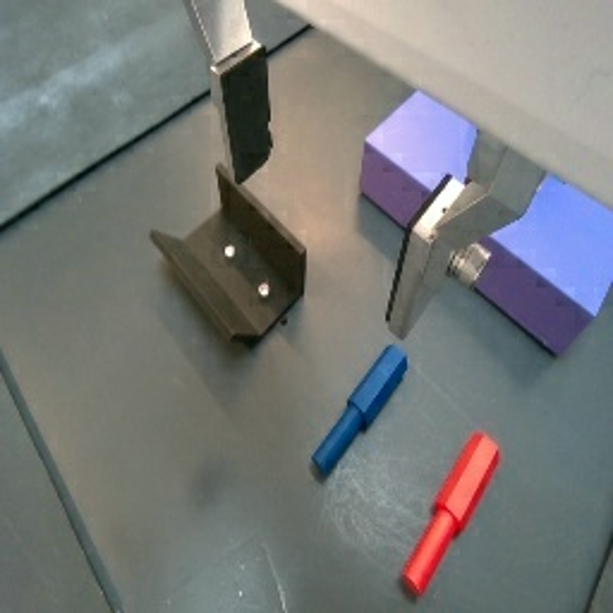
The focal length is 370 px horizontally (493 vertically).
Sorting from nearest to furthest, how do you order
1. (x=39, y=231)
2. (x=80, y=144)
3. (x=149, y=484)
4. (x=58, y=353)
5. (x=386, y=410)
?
1. (x=149, y=484)
2. (x=386, y=410)
3. (x=58, y=353)
4. (x=39, y=231)
5. (x=80, y=144)

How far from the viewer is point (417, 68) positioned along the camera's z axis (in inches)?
2.73

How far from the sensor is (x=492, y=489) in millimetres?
283

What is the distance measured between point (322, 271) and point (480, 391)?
6.46 inches

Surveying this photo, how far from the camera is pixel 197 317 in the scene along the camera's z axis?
0.348 metres

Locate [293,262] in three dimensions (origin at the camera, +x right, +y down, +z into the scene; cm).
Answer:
(-0.6, -2.9, 33.3)

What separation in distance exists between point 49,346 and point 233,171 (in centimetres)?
26.3

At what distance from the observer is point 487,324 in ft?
1.139

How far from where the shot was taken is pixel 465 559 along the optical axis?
0.262 meters

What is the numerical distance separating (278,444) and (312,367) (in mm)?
59

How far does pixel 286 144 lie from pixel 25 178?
0.288 metres

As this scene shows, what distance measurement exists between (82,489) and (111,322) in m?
0.114

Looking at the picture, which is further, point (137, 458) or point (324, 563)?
point (137, 458)

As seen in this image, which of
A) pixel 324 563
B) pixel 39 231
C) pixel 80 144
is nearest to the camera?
pixel 324 563

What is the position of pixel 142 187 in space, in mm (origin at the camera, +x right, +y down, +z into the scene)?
(-179, -101, 423)

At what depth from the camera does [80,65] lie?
0.421 metres

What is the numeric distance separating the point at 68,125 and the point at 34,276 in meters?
0.139

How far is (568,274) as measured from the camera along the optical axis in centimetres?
30.5

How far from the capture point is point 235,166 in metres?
0.173

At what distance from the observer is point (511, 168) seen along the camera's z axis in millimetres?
82

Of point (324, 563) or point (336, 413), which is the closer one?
point (324, 563)

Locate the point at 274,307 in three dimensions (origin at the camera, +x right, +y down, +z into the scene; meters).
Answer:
(-0.024, 0.001, 0.345)

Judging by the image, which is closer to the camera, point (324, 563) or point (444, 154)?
point (324, 563)
